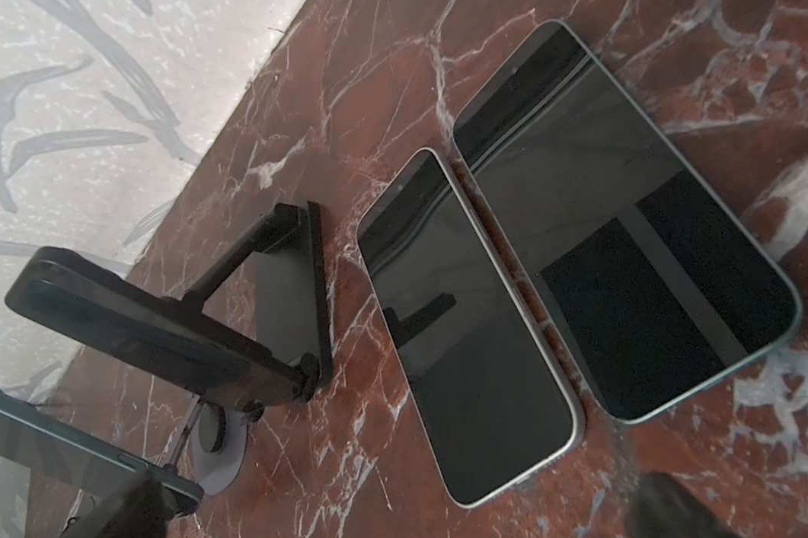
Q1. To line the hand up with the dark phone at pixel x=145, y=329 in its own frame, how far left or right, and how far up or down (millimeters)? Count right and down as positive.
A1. (-119, 81)

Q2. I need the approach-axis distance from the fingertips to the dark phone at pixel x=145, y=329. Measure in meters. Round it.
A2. 0.14

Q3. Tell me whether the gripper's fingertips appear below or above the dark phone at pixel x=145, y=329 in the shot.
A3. below

